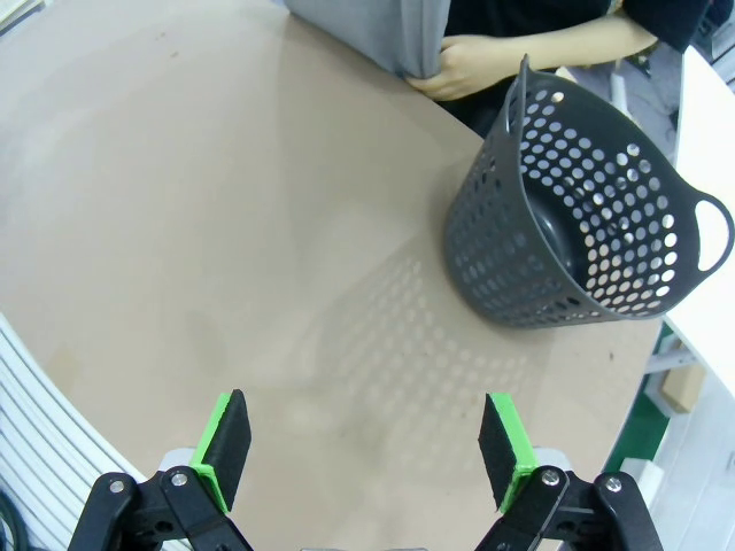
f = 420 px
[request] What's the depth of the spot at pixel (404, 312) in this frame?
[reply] 17.9 inches.
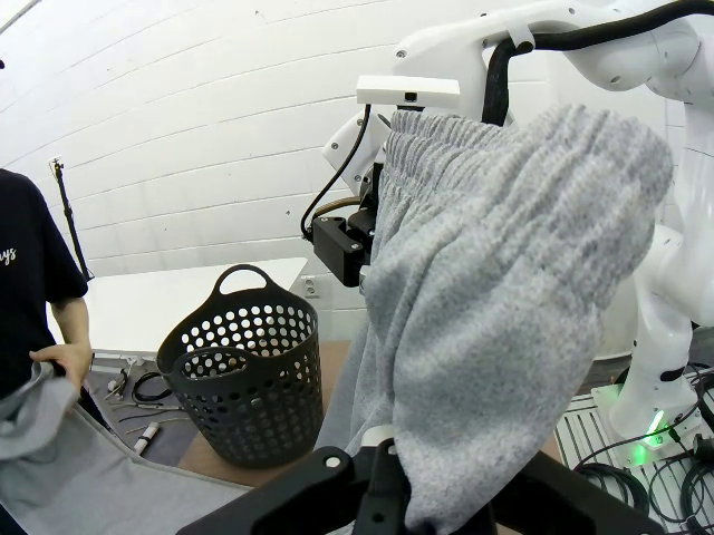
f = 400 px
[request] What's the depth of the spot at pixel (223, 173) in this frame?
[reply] 68.4 inches.
